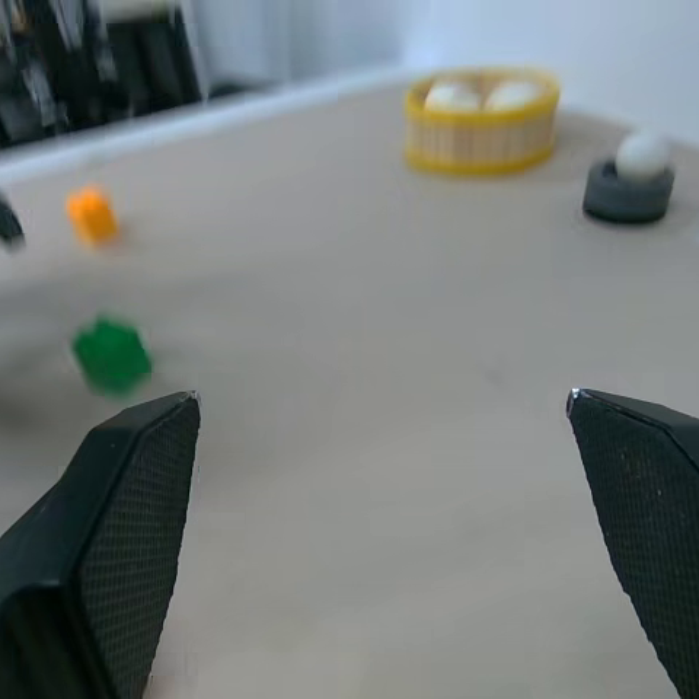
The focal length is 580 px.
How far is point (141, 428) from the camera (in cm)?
7.7
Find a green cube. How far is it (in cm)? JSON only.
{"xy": [109, 350], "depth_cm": 34.2}
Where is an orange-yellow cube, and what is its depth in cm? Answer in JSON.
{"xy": [91, 211], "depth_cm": 52.2}
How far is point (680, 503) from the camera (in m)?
0.070
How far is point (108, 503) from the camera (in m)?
0.064
